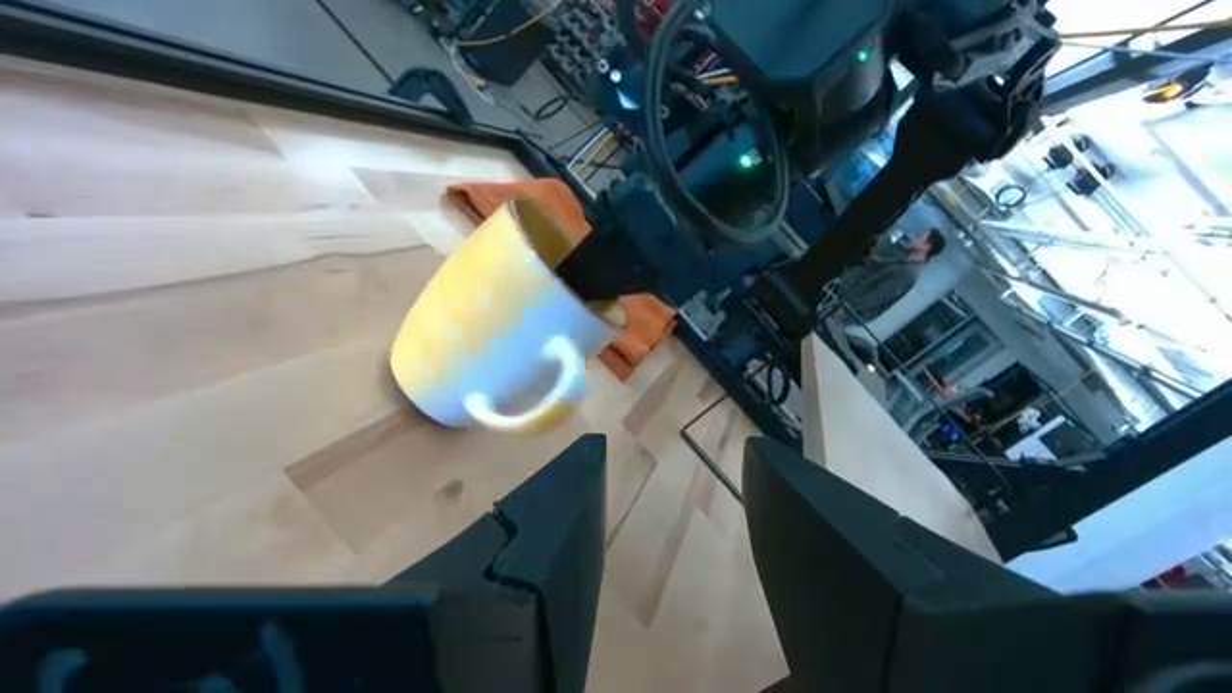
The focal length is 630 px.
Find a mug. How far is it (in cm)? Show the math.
Location: (497, 337)
Edges: (437, 270), (580, 398)
Span in the image = √((580 - 437)² + (398 - 270)²) = 192 px
True span ≈ 9.3 cm
Distance from the camera = focal length × true span / span in the image = 630 × 9.3 / 192 = 30.5 cm
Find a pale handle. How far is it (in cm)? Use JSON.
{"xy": [549, 412], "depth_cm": 30.5}
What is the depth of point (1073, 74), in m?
2.948
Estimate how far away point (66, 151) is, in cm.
27.3
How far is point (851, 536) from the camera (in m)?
0.069
